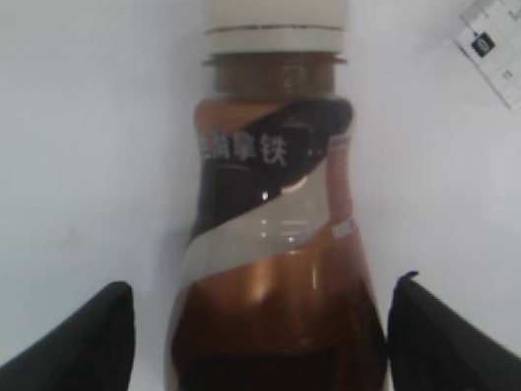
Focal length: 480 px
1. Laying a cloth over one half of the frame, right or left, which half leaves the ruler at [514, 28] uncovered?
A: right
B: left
B
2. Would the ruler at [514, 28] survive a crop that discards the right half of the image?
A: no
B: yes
A
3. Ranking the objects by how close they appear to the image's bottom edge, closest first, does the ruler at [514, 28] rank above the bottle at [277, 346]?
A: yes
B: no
B
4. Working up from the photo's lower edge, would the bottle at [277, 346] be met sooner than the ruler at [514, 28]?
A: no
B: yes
B
